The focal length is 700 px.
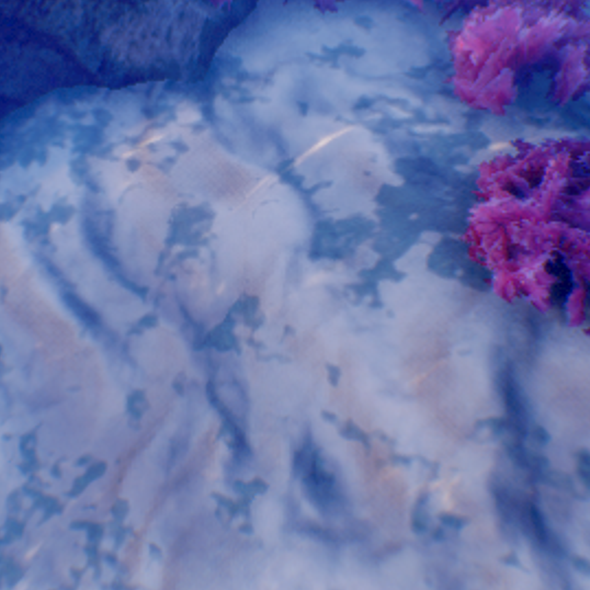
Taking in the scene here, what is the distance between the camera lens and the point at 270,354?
4142 millimetres

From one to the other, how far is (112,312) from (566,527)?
9.46 ft

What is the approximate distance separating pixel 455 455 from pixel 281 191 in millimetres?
2038

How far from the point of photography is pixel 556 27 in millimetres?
4458

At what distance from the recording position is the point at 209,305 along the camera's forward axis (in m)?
4.44

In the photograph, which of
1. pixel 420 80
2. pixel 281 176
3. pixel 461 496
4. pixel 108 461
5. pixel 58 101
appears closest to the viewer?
pixel 461 496

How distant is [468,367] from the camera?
375 cm

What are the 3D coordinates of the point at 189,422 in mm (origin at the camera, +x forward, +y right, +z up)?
(4115, -616, -695)

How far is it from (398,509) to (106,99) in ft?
12.3

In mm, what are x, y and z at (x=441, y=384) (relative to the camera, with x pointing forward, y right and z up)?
(3738, 730, -424)

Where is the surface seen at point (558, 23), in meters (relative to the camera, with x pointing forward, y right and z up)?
(4.44, 1.68, 1.77)

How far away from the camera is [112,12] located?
5.01 m

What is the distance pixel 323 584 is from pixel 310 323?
1.34m

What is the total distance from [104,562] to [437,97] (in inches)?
143

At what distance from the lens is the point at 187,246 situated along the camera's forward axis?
471cm

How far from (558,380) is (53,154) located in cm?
389

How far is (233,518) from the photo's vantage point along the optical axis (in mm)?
3773

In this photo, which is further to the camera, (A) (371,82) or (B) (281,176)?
(A) (371,82)

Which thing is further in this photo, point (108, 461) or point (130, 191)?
point (130, 191)

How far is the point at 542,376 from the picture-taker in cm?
362

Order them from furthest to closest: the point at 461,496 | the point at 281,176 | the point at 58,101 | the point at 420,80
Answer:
the point at 58,101 → the point at 420,80 → the point at 281,176 → the point at 461,496

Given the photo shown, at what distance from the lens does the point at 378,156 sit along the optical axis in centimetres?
474
